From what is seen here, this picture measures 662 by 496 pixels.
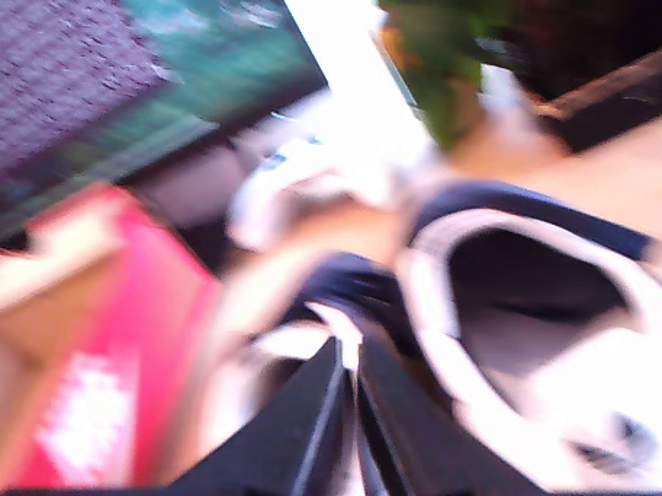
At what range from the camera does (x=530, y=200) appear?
253 millimetres

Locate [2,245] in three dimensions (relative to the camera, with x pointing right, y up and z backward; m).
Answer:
(-0.284, 0.002, -0.577)

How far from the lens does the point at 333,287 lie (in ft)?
0.96

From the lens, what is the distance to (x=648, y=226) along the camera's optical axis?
0.35 meters

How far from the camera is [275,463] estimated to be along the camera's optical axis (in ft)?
0.28

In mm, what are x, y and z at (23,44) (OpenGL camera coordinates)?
(-218, 145, -467)

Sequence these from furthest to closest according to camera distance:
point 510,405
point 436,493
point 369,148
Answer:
point 369,148, point 510,405, point 436,493

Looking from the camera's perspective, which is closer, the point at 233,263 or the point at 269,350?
the point at 269,350

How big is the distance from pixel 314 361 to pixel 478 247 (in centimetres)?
17.0

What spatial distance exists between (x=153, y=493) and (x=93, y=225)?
1.657ft

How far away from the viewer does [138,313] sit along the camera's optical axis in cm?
43.8

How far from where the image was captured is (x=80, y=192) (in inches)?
20.94

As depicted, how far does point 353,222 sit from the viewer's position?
0.53 metres

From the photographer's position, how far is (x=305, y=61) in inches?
17.45

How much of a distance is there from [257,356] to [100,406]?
15.5cm

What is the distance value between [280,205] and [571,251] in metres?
0.36

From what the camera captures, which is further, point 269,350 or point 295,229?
point 295,229
